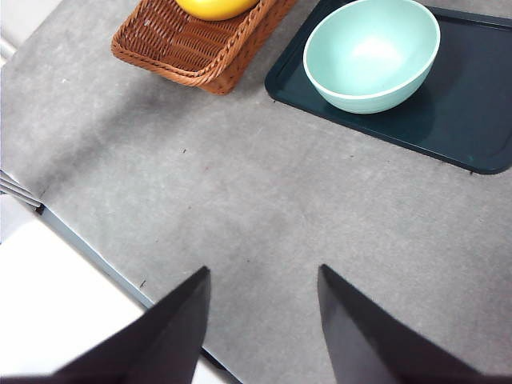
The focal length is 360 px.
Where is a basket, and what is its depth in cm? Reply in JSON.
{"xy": [199, 49], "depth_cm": 48.9}
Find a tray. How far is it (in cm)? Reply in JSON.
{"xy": [463, 121], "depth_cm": 32.8}
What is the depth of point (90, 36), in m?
0.61
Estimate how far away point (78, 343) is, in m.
0.37
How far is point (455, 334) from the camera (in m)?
0.27
